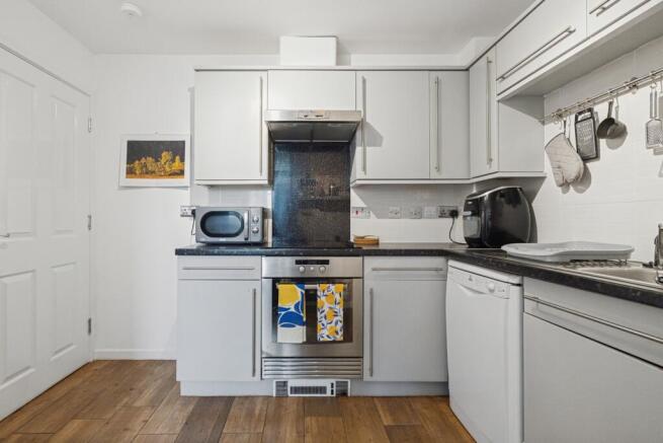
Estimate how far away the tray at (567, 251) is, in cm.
129.5
